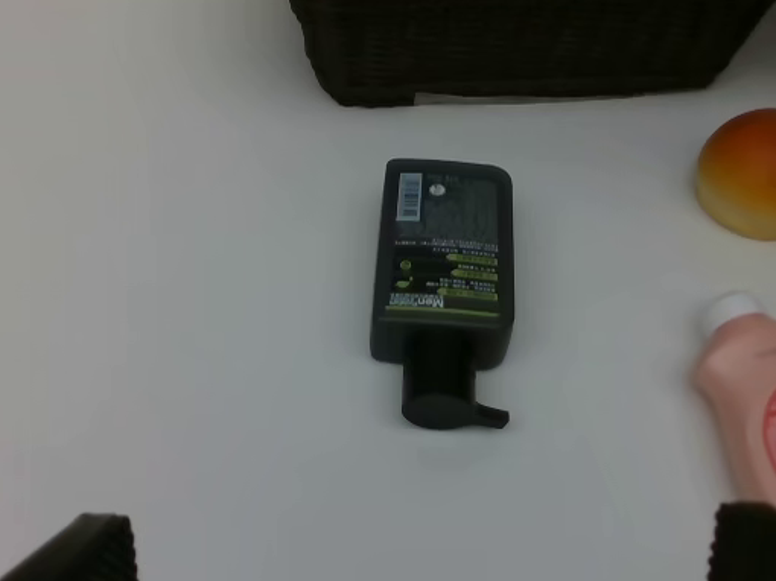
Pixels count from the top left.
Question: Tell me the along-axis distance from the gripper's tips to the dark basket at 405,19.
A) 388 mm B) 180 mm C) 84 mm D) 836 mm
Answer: A

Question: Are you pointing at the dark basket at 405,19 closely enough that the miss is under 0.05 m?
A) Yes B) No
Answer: A

